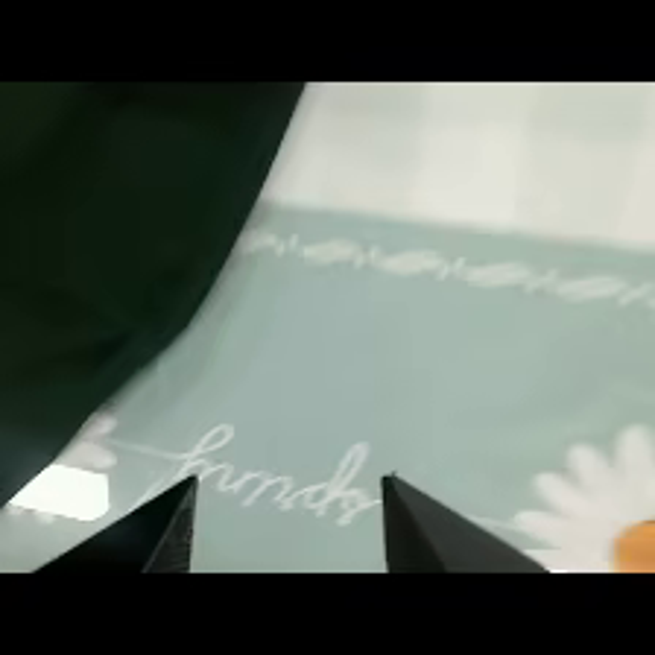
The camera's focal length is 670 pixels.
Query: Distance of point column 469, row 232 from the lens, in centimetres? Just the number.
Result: 28.4
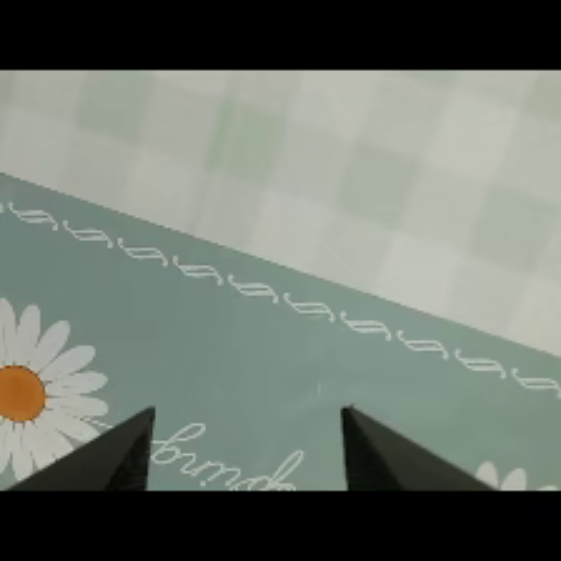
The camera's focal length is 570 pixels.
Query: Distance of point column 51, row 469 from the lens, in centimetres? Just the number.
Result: 14.3
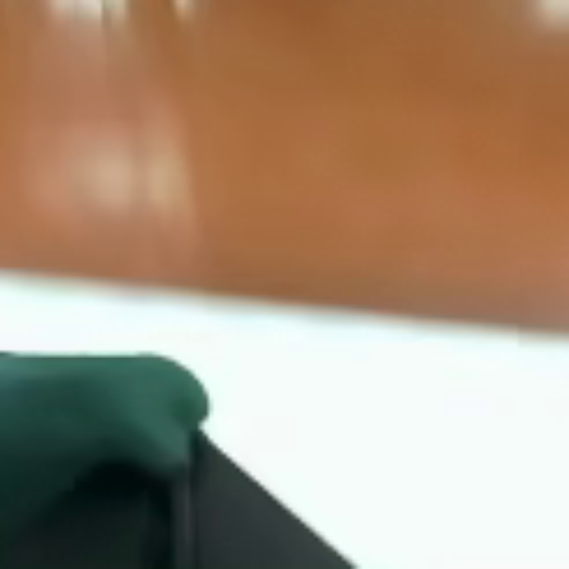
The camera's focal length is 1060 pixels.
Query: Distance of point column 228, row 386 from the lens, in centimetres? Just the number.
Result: 76.8
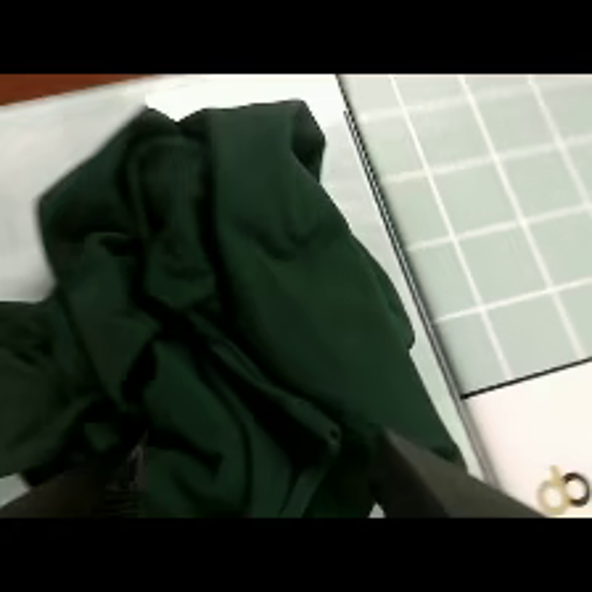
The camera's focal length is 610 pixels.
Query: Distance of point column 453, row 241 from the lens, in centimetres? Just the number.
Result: 41.2
